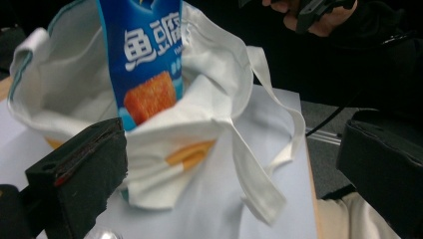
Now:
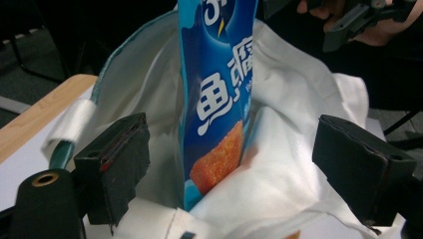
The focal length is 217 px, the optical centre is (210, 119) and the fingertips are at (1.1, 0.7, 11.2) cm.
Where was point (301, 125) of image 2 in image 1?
[227, 88]
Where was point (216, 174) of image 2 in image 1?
[149, 111]
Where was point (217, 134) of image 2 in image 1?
[144, 75]
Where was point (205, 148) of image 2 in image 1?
[133, 82]
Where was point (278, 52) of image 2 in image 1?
[212, 33]
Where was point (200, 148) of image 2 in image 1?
[128, 81]
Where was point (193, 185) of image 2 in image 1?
[128, 115]
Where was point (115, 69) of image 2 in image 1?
[66, 22]
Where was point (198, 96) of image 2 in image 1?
[123, 41]
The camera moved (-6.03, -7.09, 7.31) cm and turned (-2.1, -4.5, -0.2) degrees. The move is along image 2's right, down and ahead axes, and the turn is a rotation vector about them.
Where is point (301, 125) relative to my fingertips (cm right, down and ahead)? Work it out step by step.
Match in image 1: (227, 88)
Lens distortion: small
Corrected for the turn = (227, 88) rotated by (2.1, 4.5, 0.2) degrees = (245, 80)
Shift in x = 245 - 301 = -56 px
Pixels from centre = 245 - 210 = 35 px
Depth = (focal length * move right - pixels from centre * move ahead) / shift = (217 * (-6.03) - 35 * 7.31) / (-56) = (-1308.51 - 255.85) / (-56) = -1564.36 / (-56) = 27.9 cm
Right of the camera ≈ 11.9 cm
Down from the camera ≈ 0.9 cm
From the fingertips = (right, down, depth) - fingertips = (11.9, 0.9, 27.9) - (1.1, 0.7, 11.2) = (10.8, 0.2, 16.7) cm
Between the fingers? no
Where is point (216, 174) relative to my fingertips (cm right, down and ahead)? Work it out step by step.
Match in image 1: (149, 111)
Lens distortion: small
Corrected for the turn = (149, 111) rotated by (2.1, 4.5, 0.2) degrees = (167, 103)
Shift in y = 103 - 174 = -71 px
Pixels from centre = 103 - 119 = -16 px
Depth = (focal length * move down - pixels from centre * move ahead) / shift = (217 * (-7.09) - (-16) * 7.31) / (-71) = (-1538.53 - (-116.96)) / (-71) = -1421.57 / (-71) = 20.0 cm
Right of the camera = (x - centre x) * depth / focal length = (216 - 210) * 20.0 / 217 = 0.6 cm
Down from the camera = (y - centre y) * depth / focal length = (174 - 119) * 20.0 / 217 = 5.1 cm
From the fingertips = (right, down, depth) - fingertips = (0.6, 5.1, 20.0) - (1.1, 0.7, 11.2) = (-0.5, 4.4, 8.8) cm
Between the fingers? no
